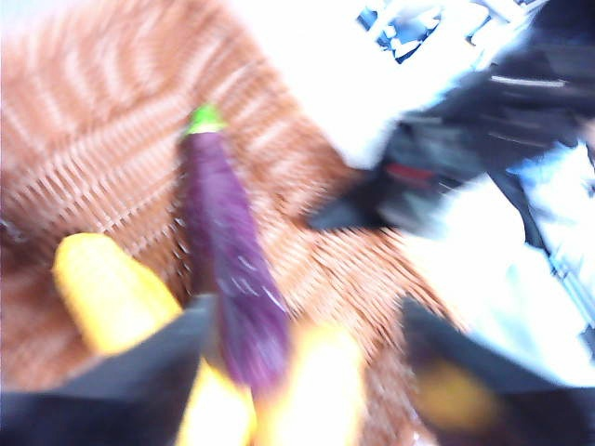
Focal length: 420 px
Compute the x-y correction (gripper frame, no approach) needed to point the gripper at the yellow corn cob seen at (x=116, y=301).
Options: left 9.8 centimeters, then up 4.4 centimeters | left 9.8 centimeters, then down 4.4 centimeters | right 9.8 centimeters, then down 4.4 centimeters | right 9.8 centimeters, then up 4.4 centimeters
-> left 9.8 centimeters, then down 4.4 centimeters
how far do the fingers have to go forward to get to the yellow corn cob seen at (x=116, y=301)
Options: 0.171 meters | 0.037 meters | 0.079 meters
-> 0.079 meters
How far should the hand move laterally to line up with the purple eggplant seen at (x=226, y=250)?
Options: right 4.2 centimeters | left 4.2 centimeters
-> left 4.2 centimeters
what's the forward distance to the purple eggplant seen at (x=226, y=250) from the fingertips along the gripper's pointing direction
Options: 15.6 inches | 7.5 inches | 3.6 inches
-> 3.6 inches
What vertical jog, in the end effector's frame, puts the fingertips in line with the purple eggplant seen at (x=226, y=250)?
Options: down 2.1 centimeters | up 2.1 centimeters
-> down 2.1 centimeters
